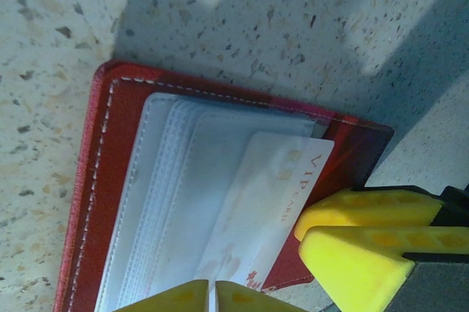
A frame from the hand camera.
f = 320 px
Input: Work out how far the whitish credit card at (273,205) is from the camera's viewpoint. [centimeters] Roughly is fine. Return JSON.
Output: {"value_cm": 12}
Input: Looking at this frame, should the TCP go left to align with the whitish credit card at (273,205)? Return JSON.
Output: {"value": false}
